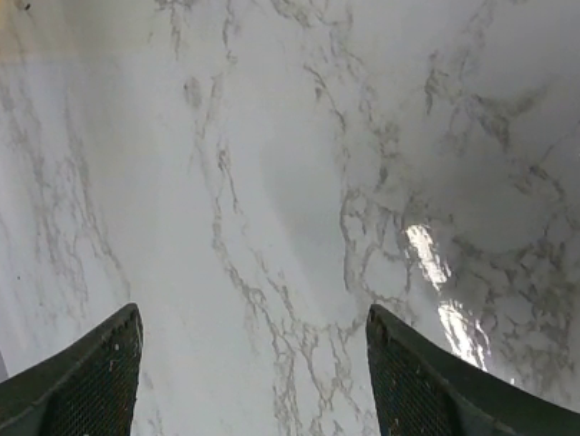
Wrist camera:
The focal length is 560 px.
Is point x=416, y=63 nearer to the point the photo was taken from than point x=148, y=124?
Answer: yes
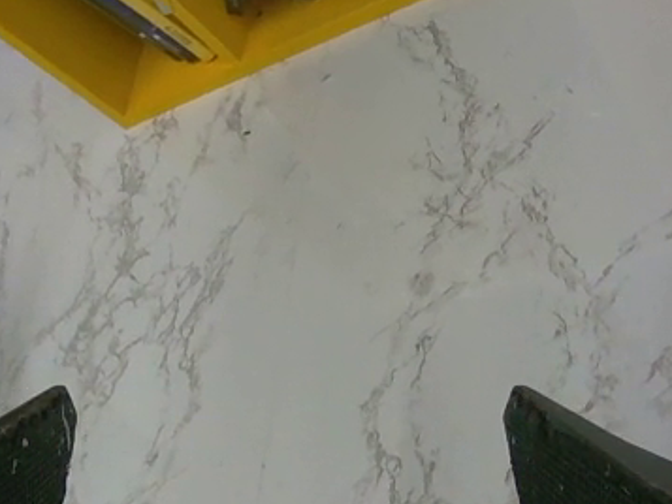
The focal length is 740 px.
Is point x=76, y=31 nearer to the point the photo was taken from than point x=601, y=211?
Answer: no
